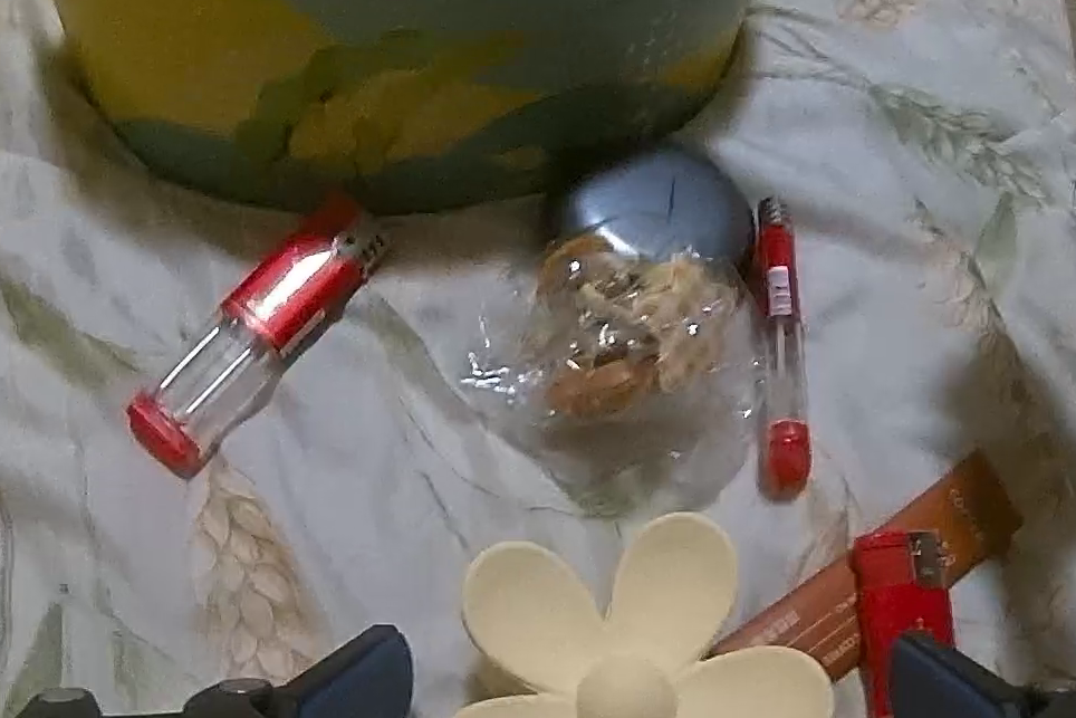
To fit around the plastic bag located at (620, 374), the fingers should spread 3 in.
